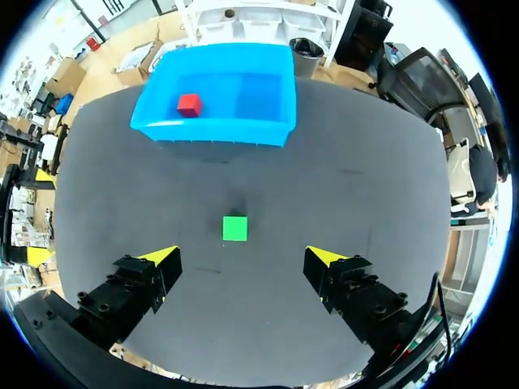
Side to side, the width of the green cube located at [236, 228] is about 0.03 m.
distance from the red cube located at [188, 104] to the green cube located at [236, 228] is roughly 0.19 m
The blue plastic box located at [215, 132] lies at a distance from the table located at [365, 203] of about 0.25 m.
